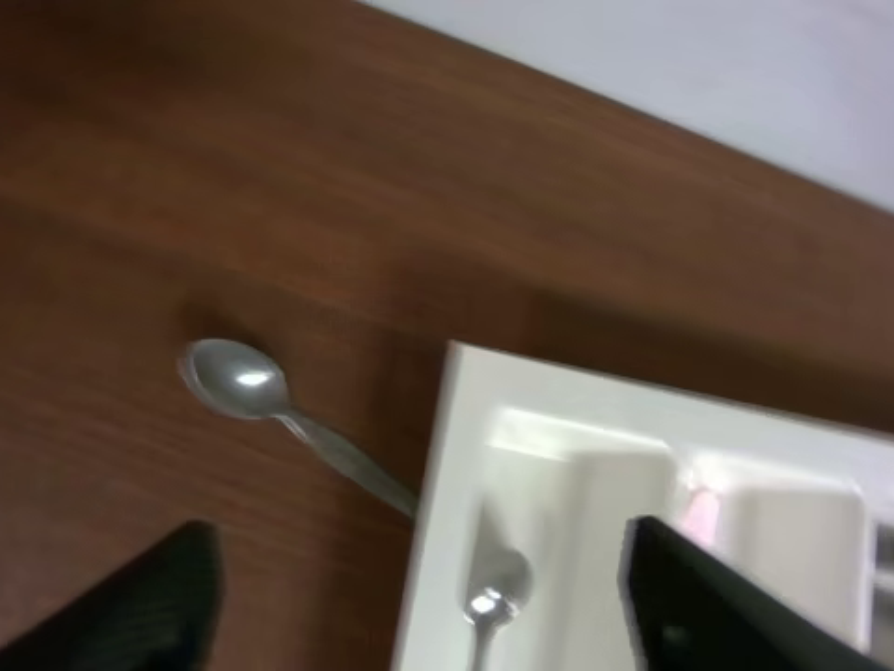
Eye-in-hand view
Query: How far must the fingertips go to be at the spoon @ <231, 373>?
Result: About 0.180 m
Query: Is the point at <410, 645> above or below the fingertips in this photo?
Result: Below
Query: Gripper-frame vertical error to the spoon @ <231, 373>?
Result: 0.054 m down
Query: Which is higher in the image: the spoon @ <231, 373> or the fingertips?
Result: The spoon @ <231, 373>
